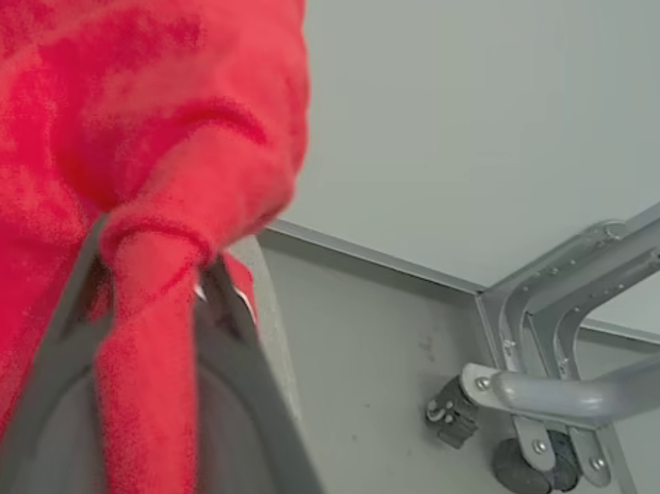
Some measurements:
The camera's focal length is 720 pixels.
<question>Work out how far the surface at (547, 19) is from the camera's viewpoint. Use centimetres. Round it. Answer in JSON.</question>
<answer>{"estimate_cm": 67}</answer>
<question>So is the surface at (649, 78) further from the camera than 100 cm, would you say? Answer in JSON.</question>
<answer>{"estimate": false}</answer>
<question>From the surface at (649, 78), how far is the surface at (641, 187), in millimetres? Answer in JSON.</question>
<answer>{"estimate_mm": 173}</answer>
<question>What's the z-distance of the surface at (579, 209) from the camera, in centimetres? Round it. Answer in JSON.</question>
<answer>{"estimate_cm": 89}</answer>
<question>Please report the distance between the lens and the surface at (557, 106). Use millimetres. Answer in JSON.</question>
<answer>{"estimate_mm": 778}</answer>
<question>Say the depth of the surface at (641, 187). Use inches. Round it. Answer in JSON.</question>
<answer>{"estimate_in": 36}</answer>
